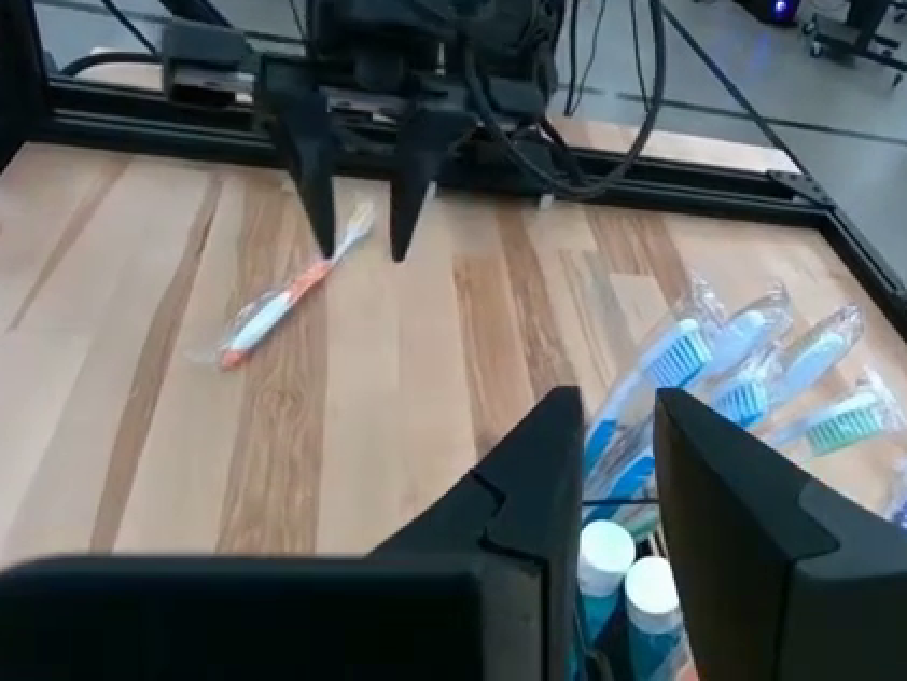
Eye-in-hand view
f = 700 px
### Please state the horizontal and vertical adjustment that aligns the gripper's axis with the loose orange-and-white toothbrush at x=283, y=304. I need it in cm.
Left 18.6cm; down 11.1cm.

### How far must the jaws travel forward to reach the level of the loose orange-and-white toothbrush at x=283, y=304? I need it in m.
0.328m.

